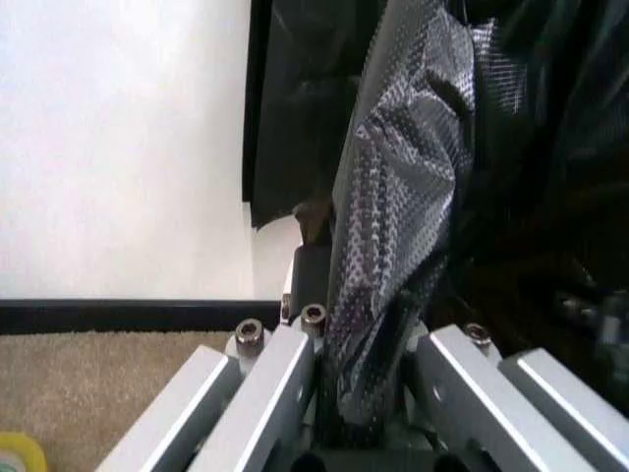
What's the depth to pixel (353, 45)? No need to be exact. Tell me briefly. Looks like 35 cm.
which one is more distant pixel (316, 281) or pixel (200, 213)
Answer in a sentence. Pixel (200, 213) is more distant.
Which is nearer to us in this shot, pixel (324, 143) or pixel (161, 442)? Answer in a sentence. That would be pixel (161, 442).
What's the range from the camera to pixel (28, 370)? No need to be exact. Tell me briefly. Around 44 cm.
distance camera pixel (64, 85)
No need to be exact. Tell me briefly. Close to 35 cm.
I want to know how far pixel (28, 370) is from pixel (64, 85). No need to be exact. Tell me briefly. Around 31 cm, point to point.
